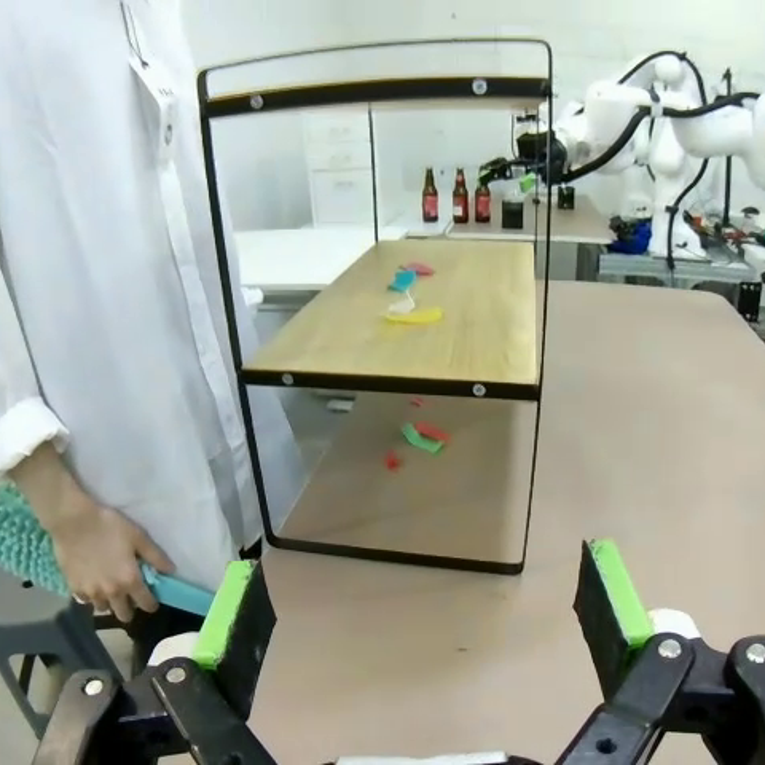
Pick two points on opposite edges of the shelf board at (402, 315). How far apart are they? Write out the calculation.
Actual size: about 19.4 cm
Edges: (299, 312), (538, 321)
Size in pixels = sqrt((538 - 299)^2 + (321 - 312)^2) = 239 px
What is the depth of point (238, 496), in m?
0.65
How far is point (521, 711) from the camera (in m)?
0.31
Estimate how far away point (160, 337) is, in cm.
53.0
